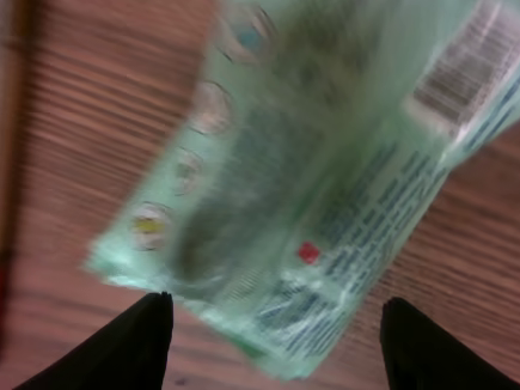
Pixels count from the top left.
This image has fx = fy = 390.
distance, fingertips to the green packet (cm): 6.8
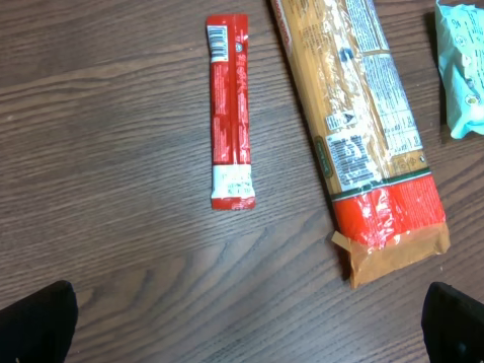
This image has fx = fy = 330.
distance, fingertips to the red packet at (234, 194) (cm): 15.7
